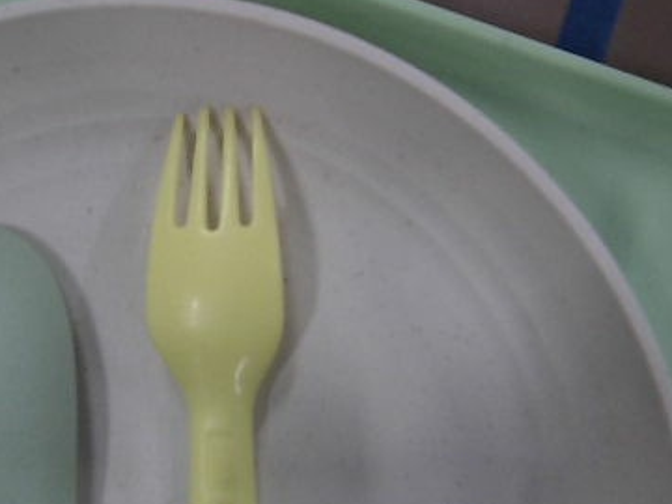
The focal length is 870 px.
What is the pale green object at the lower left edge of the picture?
It is a smooth, pale green object with a rounded end, only partly in view.
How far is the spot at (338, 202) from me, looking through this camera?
6.8 in.
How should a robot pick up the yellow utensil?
It should grip it gently by the handle and lift it straight up so that it doesn't drag across the surface below.
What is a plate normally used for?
A plate is normally used for holding and serving food.
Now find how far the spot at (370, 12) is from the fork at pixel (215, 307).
2.6 in.
